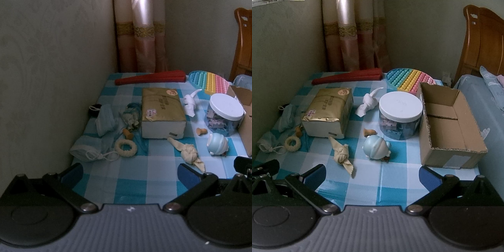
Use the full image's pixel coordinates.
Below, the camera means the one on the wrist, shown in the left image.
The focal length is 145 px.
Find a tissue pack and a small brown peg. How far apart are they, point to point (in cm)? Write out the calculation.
Tissue pack: at (162, 111), depth ≈ 29.4 cm
Small brown peg: at (128, 133), depth ≈ 32.0 cm
Gap in the image plane ≈ 8.5 cm
Depth gap = 32.0 - 29.4 = 2.6 cm
Straight-line distance = √(gap in the image plane² + depth gap²) = √(8.5² + 2.6²) = 8.9 cm
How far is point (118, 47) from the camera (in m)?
0.658
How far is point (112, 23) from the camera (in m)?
0.511
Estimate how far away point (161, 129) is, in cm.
29.5
